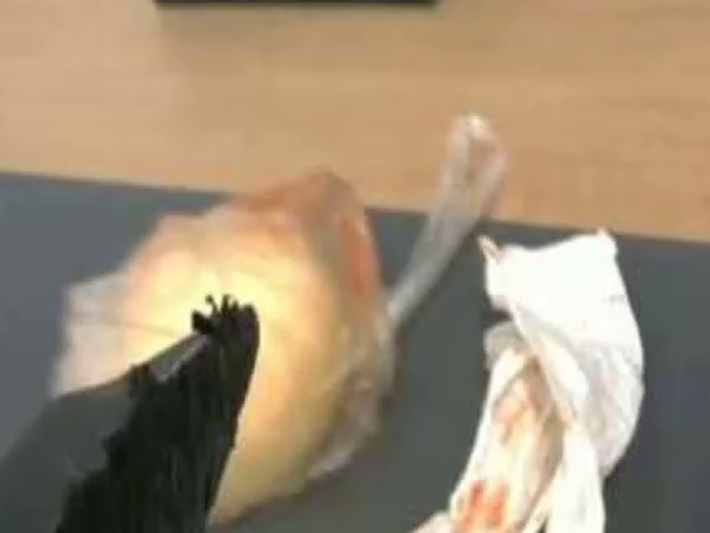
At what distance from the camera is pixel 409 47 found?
1.334ft

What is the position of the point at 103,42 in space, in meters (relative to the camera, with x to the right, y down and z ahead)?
(-0.139, -0.095, 0.504)

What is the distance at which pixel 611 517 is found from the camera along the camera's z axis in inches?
8.13

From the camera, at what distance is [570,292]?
0.24 metres

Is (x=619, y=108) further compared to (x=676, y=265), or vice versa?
(x=619, y=108)

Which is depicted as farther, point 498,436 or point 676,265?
point 676,265

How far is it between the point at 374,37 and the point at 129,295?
22.5 centimetres

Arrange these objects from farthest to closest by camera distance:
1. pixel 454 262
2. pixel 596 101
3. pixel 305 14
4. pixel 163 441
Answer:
pixel 305 14, pixel 596 101, pixel 454 262, pixel 163 441

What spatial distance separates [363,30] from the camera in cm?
42.9

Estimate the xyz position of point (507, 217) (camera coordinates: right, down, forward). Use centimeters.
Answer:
(5.8, -1.4, 30.1)

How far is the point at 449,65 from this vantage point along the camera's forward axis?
38.6cm

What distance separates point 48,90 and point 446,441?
0.32m

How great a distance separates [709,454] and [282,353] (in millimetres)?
120

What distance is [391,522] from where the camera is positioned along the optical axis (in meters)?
0.23

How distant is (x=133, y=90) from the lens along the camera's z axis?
45.1 cm

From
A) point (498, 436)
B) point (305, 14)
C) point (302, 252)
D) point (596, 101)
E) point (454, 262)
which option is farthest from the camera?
point (305, 14)

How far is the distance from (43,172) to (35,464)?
34.8cm

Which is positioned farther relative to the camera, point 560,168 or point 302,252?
point 560,168

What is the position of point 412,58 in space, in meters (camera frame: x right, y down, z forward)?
(0.029, -0.076, 0.399)

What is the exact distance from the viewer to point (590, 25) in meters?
0.38

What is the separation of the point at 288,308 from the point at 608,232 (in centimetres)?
11.9

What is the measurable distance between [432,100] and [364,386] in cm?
15.5

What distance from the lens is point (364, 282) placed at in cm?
24.9
